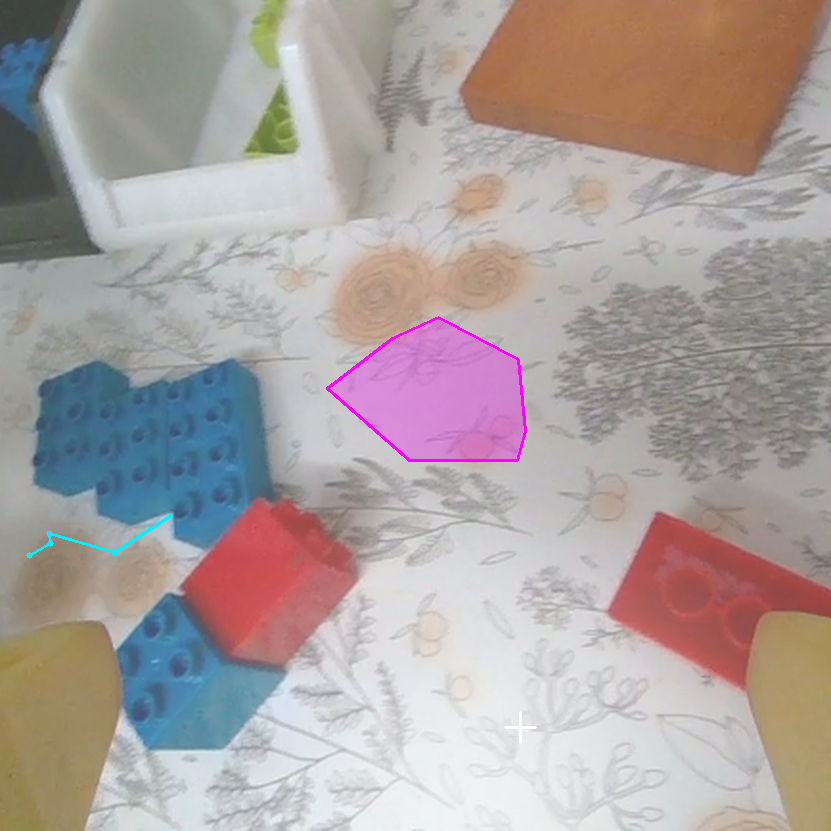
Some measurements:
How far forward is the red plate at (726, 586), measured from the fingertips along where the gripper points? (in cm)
7.7 cm forward.
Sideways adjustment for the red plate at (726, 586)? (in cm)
My estimate is 7.5 cm right.
